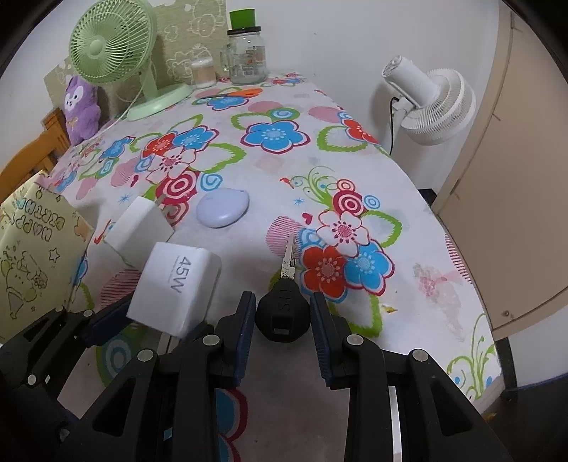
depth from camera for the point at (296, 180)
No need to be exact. around 19 centimeters
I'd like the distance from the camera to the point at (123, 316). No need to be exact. around 11 centimeters
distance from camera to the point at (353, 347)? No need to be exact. around 7 centimeters
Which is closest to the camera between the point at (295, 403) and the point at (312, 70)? the point at (295, 403)
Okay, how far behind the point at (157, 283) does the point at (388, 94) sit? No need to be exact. around 44 centimeters
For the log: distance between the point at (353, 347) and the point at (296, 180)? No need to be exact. around 15 centimeters
